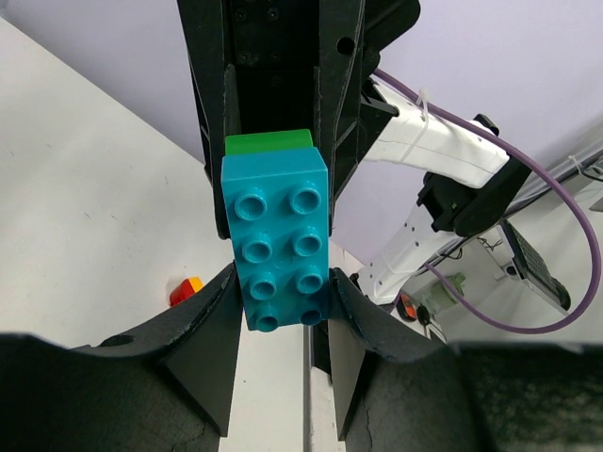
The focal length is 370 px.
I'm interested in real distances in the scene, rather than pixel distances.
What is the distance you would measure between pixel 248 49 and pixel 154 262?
41.4cm

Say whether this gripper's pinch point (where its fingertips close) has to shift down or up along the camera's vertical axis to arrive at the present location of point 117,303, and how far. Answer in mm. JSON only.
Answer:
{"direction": "down", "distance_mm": 74}

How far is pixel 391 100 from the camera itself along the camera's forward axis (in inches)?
12.81

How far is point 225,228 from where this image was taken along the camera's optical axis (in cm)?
14.1

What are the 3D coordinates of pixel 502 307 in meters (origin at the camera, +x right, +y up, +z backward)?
(0.664, -0.259, -1.199)

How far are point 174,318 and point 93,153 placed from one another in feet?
1.884

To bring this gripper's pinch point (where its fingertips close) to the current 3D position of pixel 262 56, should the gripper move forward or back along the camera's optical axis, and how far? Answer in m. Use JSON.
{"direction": "forward", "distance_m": 0.028}

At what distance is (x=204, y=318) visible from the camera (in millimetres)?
89

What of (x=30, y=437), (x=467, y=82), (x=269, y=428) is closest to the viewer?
(x=30, y=437)

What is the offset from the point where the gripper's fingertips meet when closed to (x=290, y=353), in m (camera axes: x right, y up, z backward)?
(-0.010, -0.191, -0.463)

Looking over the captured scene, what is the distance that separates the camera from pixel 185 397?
71 mm

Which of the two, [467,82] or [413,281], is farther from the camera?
[413,281]

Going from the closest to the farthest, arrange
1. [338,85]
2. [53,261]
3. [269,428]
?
[338,85] < [53,261] < [269,428]

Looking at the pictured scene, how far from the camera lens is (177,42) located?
2.158 feet

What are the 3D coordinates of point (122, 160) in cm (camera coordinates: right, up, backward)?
(-29.2, 11.1, -60.0)

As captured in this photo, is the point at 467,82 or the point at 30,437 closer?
the point at 30,437

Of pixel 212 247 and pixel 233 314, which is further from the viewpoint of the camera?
pixel 212 247

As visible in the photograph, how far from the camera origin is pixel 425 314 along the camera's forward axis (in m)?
1.105

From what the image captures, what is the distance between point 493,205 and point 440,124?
0.518ft

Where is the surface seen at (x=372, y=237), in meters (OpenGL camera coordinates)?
(0.187, -0.024, -0.952)

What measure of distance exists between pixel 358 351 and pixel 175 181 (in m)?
0.656

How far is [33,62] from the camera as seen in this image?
59.1 centimetres

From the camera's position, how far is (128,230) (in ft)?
1.723

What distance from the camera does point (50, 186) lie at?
475mm

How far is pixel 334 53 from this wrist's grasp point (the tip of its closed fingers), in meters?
0.092

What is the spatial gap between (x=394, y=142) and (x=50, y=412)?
332 mm

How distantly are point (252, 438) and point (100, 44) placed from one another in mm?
696
